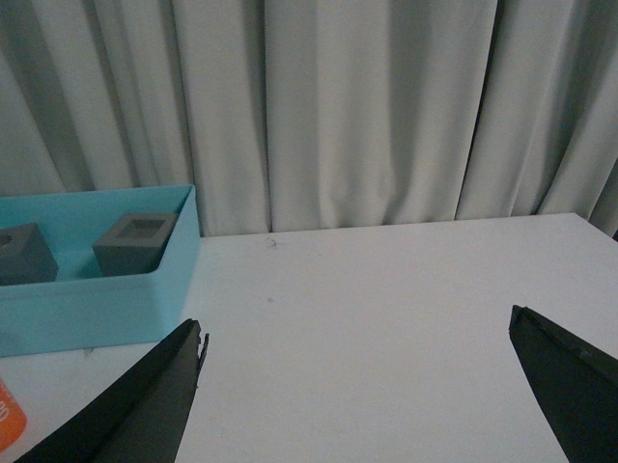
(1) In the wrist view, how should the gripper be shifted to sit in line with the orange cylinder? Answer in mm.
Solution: Left by 276 millimeters, down by 256 millimeters
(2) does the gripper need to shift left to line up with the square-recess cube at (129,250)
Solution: Yep
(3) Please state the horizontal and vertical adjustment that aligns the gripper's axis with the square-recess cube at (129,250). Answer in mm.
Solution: Left by 233 millimeters, down by 185 millimeters
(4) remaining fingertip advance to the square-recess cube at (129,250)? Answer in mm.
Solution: About 328 millimeters
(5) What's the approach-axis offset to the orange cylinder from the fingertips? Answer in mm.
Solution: About 140 millimeters
